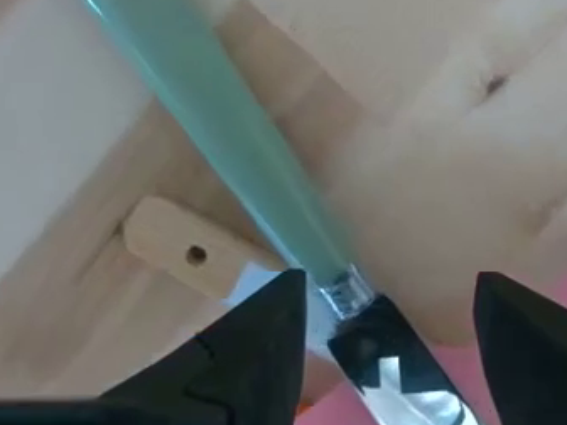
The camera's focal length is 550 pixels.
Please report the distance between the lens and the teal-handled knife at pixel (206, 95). From the viewpoint of this photo, the teal-handled knife at pixel (206, 95) is 11.7 centimetres away.
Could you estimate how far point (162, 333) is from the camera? Seen from the camera, point (162, 333) lies at a depth of 13.7 centimetres.
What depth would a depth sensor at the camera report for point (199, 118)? Point (199, 118) lies at roughly 11.7 centimetres from the camera.
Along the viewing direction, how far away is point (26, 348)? From where the picture was taken, point (26, 348) is about 13.8 centimetres away.
